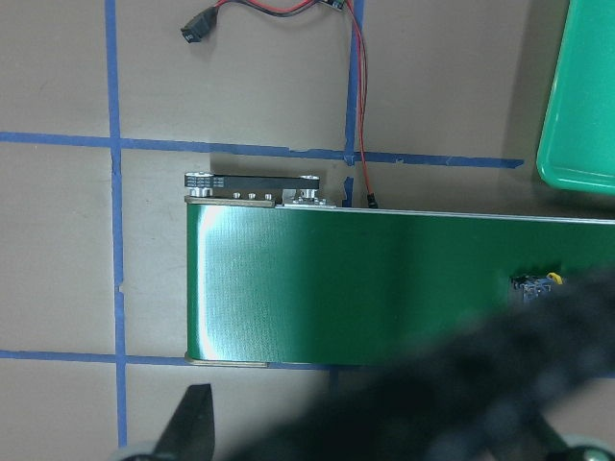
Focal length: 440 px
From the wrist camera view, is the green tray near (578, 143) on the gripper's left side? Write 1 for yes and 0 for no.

0

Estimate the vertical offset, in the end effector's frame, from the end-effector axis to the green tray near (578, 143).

Up: 11.8cm.

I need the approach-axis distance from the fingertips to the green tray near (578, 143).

32.1cm.

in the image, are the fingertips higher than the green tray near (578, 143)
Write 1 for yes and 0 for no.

0.

